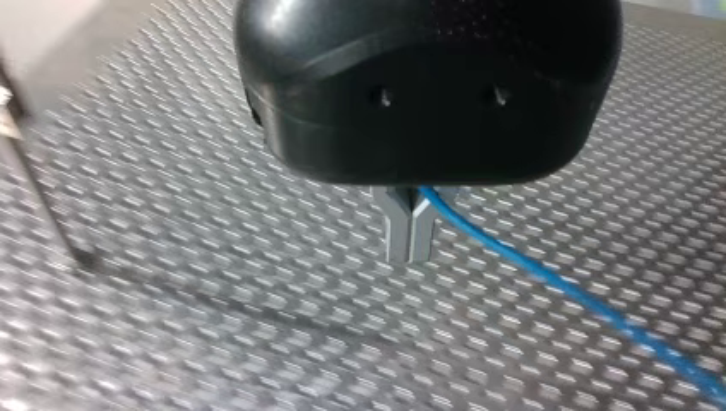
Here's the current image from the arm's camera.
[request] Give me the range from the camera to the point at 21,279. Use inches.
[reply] 12.0 in
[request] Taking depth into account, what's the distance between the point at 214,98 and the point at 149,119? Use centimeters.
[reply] 5.5 cm
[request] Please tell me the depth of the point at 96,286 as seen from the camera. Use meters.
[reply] 0.307 m
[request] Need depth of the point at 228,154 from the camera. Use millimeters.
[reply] 391 mm
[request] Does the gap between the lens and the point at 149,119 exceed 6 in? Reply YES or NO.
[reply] YES
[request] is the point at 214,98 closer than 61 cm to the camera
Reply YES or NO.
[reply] YES
